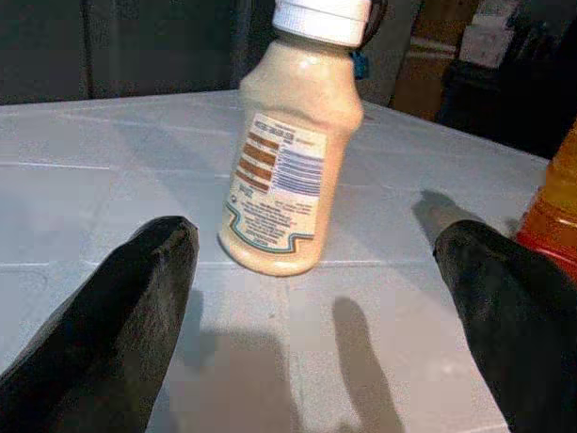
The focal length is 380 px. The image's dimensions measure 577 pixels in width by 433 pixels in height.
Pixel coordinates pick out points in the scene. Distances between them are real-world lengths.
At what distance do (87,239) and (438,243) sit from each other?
0.18m

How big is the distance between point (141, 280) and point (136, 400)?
0.02m

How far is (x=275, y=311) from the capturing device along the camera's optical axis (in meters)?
0.18

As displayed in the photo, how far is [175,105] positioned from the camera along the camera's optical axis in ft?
1.46

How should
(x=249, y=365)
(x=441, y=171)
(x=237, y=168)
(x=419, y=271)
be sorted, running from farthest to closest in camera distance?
(x=441, y=171), (x=419, y=271), (x=237, y=168), (x=249, y=365)

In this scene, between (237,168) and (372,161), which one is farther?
(372,161)

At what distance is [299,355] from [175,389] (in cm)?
5.2

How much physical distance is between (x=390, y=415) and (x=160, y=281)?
0.12 meters

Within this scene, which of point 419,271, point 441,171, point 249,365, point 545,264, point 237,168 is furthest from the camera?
point 441,171

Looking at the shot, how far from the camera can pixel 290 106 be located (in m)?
0.16

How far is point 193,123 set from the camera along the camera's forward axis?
401 millimetres

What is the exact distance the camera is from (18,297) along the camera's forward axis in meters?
0.16

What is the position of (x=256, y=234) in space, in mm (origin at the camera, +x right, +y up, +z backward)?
(-16, -9, -191)

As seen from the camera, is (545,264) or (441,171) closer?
(545,264)

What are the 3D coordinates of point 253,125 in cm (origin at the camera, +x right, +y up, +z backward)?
(-1.6, 4.1, -17.0)

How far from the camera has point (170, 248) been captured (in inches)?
3.17

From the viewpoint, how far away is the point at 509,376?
7.3 centimetres

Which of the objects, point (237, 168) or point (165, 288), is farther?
point (237, 168)

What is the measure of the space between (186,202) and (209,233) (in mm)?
40

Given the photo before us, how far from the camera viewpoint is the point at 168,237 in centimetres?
8.3

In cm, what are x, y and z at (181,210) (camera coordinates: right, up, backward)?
(-6.9, 0.4, -24.5)

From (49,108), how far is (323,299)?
1.059 feet

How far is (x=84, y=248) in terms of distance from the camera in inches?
7.71
